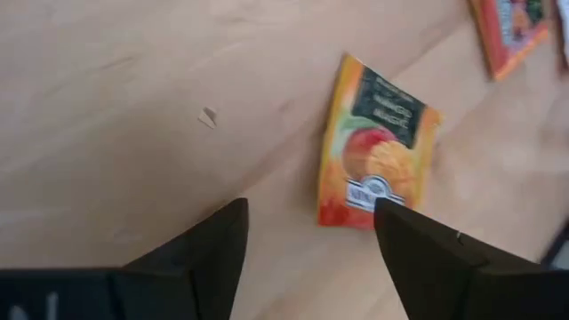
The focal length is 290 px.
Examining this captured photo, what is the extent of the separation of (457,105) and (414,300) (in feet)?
0.417

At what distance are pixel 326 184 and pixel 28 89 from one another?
0.100 m

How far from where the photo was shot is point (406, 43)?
0.141 m

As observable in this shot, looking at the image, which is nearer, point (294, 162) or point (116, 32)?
point (116, 32)

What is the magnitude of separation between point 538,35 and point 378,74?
155 millimetres

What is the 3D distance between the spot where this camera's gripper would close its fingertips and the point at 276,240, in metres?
0.020

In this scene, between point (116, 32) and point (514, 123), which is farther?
point (514, 123)

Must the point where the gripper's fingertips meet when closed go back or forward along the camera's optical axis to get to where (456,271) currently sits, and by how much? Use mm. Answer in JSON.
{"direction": "back", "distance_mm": 47}

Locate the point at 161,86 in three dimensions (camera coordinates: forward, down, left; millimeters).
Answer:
(92, -24, 40)

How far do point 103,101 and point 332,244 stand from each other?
0.341 feet

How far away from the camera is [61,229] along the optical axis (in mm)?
83

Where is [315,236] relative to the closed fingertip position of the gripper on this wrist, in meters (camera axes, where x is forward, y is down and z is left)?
(0.016, 0.013, -0.002)

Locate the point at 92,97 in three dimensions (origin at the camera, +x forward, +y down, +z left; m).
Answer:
(0.083, -0.019, 0.057)

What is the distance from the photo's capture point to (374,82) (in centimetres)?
13.3

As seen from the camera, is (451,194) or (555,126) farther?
(555,126)

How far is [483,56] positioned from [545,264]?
18.4 centimetres

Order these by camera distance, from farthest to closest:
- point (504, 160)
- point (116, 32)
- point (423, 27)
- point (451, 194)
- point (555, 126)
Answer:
1. point (555, 126)
2. point (504, 160)
3. point (451, 194)
4. point (423, 27)
5. point (116, 32)

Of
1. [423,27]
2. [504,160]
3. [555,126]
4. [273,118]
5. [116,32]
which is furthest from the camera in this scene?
[555,126]

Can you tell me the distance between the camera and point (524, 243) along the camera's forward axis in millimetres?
220

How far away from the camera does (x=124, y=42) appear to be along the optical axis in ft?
0.281

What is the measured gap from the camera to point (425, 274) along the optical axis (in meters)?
0.073

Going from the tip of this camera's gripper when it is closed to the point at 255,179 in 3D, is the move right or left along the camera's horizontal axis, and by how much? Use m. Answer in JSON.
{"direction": "left", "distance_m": 0.022}

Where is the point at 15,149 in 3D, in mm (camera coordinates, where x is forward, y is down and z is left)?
(76, -3, 73)

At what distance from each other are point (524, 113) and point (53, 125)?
26.5 cm

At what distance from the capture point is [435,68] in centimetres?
15.2

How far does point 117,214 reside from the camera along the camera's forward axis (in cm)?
8.9

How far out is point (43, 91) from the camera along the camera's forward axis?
0.078 m
